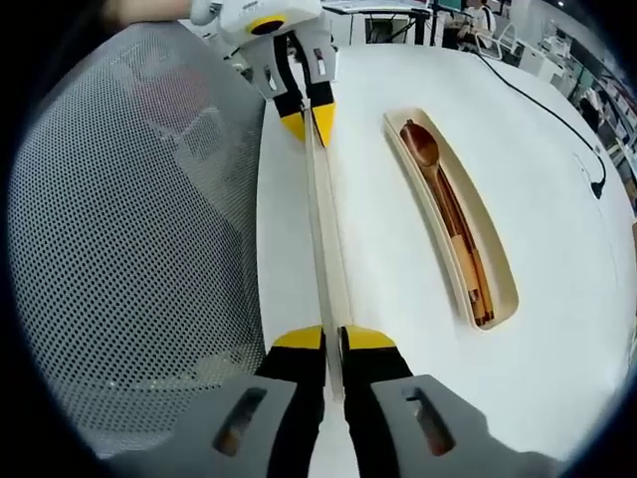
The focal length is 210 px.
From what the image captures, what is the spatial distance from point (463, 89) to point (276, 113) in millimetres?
338

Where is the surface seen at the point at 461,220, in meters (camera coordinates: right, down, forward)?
(0.115, -0.012, 0.156)

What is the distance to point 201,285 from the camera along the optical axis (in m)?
0.152

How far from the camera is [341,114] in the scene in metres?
0.246

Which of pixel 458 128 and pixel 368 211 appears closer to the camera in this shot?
pixel 368 211

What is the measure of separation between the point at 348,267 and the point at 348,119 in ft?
0.610

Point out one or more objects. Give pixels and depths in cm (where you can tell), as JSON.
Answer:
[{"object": "lid", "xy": [323, 219]}, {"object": "case", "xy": [453, 214], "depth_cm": 15.7}]

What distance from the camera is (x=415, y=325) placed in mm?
140

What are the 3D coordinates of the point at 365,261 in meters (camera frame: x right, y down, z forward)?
(0.030, 0.022, 0.166)

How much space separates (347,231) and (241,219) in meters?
0.124

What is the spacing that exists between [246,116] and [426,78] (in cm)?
32.3

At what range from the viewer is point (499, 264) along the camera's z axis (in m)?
0.131

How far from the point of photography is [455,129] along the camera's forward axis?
213 millimetres

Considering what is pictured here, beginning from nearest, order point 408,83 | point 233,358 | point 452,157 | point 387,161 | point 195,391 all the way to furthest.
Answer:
point 195,391 < point 233,358 < point 452,157 < point 387,161 < point 408,83

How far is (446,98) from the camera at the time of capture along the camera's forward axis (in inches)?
9.63

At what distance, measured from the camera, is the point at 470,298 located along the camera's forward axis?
127 mm

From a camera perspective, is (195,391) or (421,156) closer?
(195,391)

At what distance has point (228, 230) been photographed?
203 millimetres
